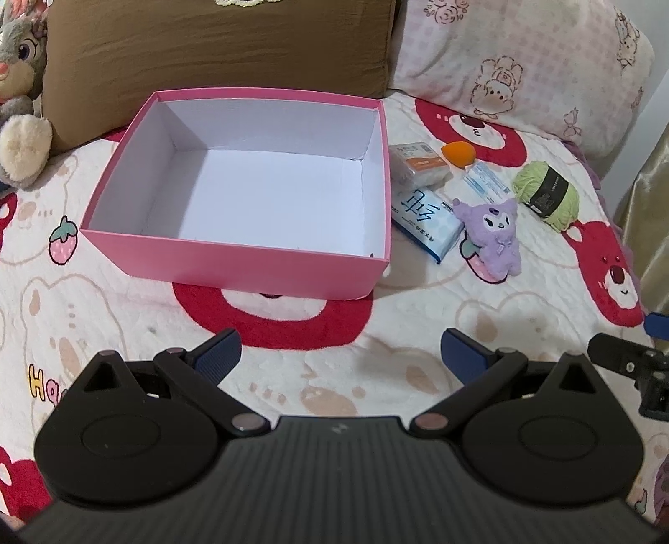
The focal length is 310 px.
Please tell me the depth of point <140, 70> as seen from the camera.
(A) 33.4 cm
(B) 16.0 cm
(A) 33.4 cm
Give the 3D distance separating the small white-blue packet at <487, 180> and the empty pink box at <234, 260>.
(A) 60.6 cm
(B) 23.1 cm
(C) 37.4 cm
(C) 37.4 cm
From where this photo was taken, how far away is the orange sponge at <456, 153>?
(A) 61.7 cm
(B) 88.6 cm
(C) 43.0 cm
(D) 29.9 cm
(C) 43.0 cm
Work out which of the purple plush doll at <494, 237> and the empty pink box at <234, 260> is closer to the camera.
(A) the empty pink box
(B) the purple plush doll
(A) the empty pink box
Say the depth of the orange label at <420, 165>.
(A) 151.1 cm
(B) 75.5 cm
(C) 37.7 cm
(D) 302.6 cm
(C) 37.7 cm
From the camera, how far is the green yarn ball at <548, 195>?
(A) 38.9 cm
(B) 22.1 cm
(A) 38.9 cm
